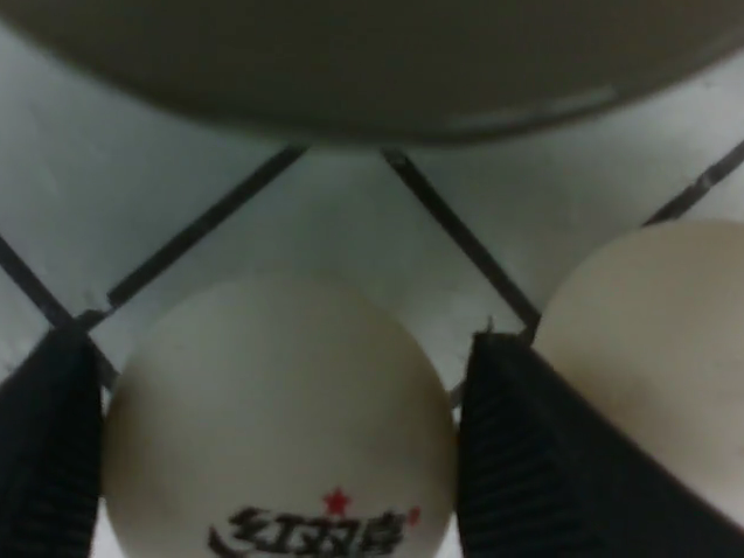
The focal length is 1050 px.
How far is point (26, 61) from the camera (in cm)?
13.5
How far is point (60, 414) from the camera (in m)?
0.10
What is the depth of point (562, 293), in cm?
12.0
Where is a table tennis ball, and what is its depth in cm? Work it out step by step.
Pixel: (278, 425)
Endpoints: (106, 417), (451, 417)
Size in pixels = 451 - 106 = 345 px
Physical size ≈ 3.6 cm
Depth = focal length × physical size / size in pixels = 1050 × 3.6 / 345 = 11.0 cm
